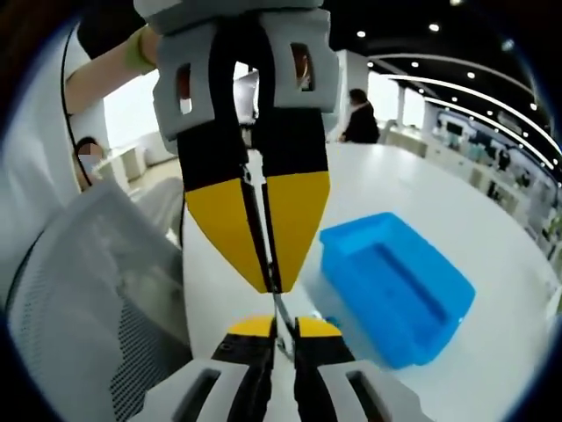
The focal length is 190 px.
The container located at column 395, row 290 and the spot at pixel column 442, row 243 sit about 17.4 centimetres from each other.
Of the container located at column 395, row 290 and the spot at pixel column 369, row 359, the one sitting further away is the container located at column 395, row 290.
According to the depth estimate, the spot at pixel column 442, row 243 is 24.8 centimetres from the camera.
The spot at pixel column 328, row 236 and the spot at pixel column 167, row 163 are 432.8 centimetres apart.
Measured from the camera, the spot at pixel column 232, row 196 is 6.2 centimetres away.
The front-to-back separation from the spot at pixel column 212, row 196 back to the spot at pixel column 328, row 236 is 12.9 centimetres.
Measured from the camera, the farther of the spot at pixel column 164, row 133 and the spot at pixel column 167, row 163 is the spot at pixel column 167, row 163.
